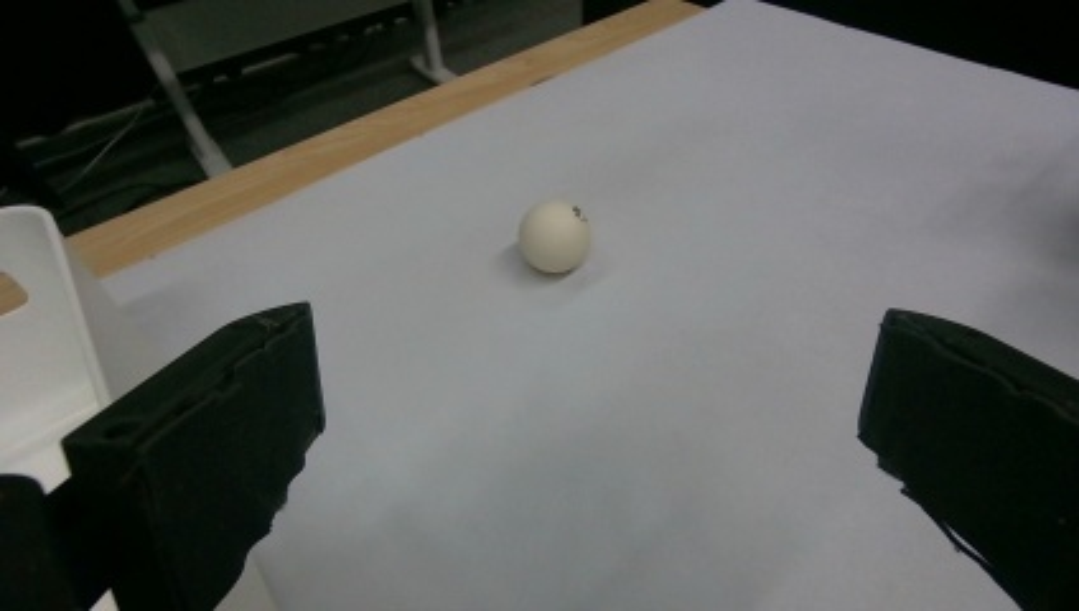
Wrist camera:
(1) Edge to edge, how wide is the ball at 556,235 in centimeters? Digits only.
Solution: 4.0
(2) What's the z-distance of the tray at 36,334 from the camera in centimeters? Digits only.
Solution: 24.7
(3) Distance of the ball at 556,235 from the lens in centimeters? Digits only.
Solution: 29.2
